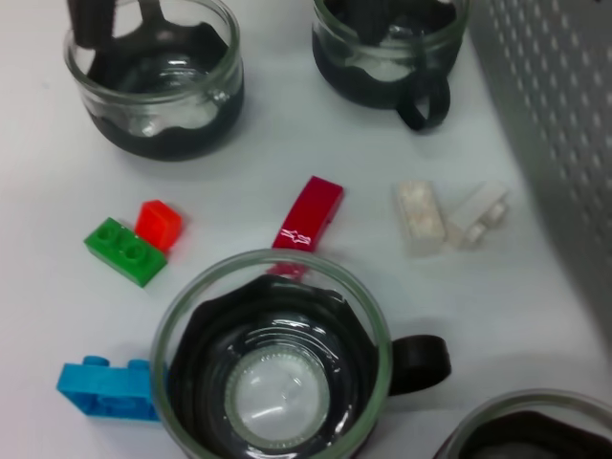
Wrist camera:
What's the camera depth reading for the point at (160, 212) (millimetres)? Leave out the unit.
249
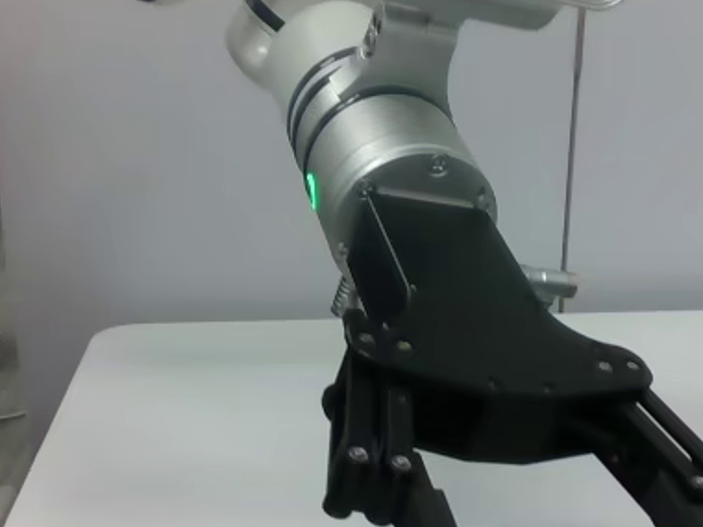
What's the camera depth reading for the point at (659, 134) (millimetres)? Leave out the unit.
786
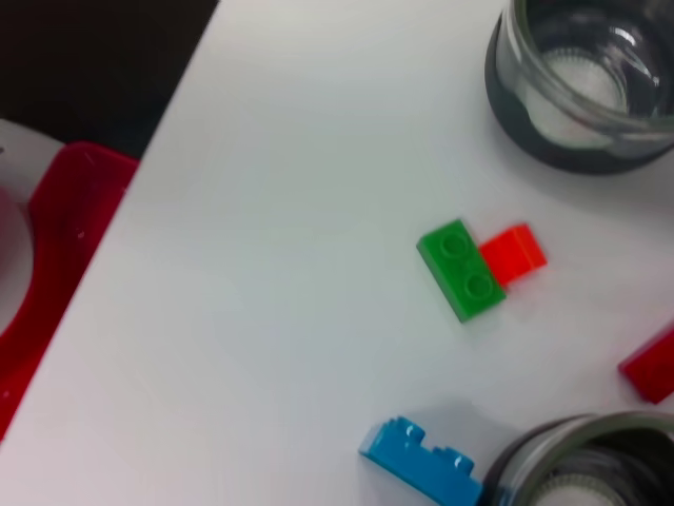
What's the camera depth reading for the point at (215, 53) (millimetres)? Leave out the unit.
239
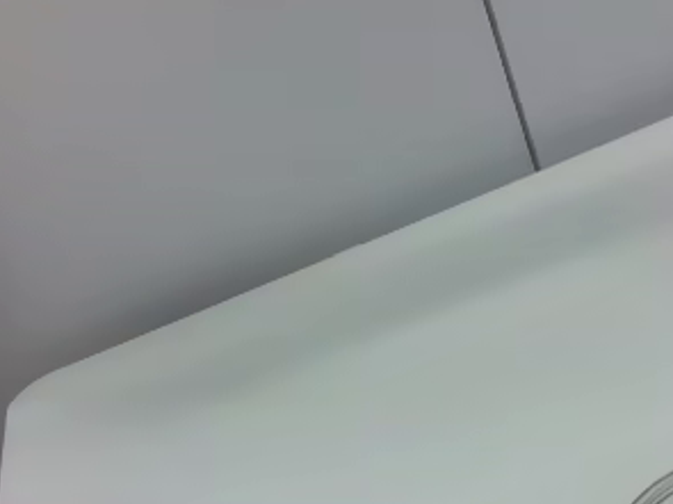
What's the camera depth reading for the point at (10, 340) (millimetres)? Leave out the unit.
821
